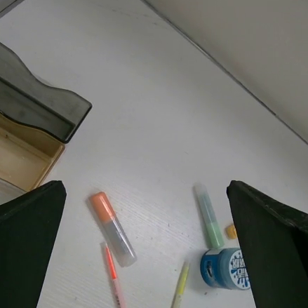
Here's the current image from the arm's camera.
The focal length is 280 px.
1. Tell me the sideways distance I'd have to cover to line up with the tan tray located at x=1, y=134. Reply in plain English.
The left/right gap between the gripper fingers and the tan tray located at x=1, y=134 measures 21.1 centimeters left.
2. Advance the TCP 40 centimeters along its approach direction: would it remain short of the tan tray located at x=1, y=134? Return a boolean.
false
